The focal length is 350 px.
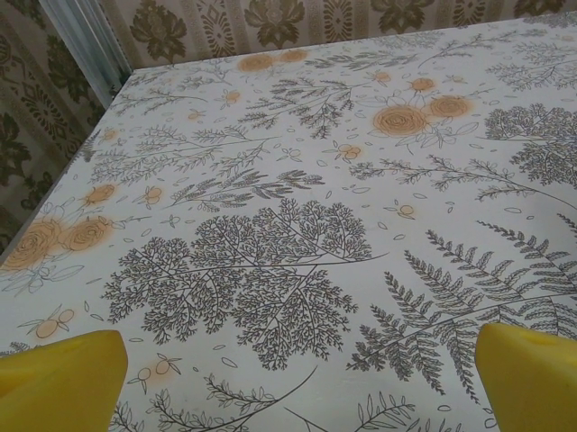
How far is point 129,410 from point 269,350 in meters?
0.068

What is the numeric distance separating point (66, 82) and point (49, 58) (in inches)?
1.09

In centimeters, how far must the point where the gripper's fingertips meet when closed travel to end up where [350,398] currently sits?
7.3

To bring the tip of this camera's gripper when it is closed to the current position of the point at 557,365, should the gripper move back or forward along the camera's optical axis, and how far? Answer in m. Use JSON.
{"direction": "back", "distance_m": 0.027}

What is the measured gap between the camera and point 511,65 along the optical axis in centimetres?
29.9

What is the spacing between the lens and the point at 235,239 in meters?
0.215

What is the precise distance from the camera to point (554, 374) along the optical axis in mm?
66

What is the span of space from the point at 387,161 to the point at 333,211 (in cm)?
5.8

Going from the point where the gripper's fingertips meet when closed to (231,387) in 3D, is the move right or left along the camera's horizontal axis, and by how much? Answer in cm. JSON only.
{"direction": "left", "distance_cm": 2.9}

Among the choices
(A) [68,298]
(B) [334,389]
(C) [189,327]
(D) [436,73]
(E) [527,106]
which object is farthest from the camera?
(D) [436,73]

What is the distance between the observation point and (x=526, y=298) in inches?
6.53

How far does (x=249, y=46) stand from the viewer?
425 millimetres

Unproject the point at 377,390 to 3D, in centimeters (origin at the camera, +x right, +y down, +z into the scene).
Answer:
(3.7, 7.4, 14.9)

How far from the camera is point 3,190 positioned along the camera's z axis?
0.312 m

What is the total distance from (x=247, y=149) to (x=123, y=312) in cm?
14.5

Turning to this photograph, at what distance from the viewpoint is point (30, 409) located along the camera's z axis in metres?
0.064

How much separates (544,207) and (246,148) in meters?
0.200

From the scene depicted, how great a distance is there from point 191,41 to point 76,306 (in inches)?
13.71

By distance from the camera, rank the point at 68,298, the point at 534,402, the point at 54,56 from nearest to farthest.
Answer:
the point at 534,402
the point at 68,298
the point at 54,56

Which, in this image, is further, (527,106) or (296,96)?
(296,96)

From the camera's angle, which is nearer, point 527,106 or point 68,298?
point 68,298

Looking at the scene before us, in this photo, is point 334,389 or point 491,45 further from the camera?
point 491,45

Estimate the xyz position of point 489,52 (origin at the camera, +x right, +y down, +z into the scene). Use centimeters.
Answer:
(18.2, -15.0, 31.8)

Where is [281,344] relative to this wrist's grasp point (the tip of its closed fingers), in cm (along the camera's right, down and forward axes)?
(-0.7, 2.7, 7.5)

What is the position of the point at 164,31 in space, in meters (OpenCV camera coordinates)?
(-0.153, -0.222, 0.418)

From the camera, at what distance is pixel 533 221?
193 millimetres

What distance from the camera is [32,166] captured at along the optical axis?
1.122 feet
